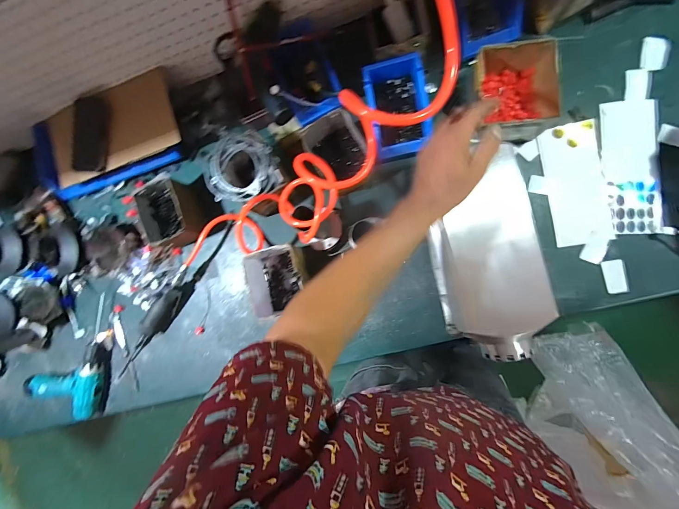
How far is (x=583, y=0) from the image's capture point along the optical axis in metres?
0.57

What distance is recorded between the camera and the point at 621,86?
61.4 cm

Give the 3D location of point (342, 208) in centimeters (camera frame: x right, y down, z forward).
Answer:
(0.7, -10.5, 70.3)

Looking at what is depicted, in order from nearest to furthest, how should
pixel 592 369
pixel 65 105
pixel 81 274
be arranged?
pixel 65 105
pixel 81 274
pixel 592 369

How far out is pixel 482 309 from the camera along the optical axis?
469 millimetres

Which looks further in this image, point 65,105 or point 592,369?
point 592,369

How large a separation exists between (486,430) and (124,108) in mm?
903

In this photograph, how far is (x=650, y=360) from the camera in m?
1.33

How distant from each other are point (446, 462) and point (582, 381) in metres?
0.98

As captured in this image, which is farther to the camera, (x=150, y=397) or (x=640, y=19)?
(x=150, y=397)

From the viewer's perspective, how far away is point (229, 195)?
2.079 ft

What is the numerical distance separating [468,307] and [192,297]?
63.7 centimetres

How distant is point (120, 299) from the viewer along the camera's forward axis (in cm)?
80.7

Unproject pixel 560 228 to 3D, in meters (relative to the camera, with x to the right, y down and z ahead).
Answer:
(0.453, -0.053, 0.632)

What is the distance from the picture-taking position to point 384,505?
0.623ft

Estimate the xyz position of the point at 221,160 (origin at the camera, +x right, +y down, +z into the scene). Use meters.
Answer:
(-0.245, -0.196, 0.643)

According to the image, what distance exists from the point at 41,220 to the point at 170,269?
39.2 cm

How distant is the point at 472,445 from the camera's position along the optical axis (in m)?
0.25

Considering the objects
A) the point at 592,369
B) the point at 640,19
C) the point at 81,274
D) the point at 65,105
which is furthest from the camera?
the point at 592,369

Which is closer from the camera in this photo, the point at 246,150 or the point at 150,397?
the point at 246,150

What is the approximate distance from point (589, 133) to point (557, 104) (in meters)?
0.12

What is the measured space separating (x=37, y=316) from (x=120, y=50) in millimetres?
667

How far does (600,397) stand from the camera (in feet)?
2.86
